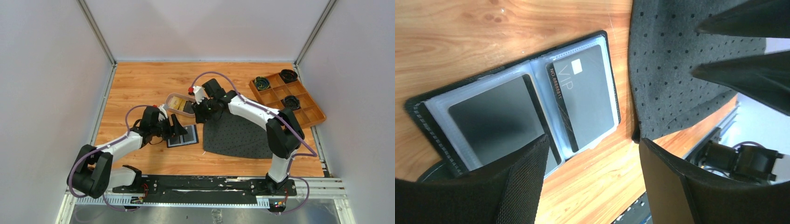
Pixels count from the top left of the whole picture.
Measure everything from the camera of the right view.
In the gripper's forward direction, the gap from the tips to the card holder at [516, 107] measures 10 mm.
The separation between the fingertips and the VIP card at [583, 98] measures 42 mm.
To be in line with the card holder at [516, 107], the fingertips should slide 55 mm to the left.
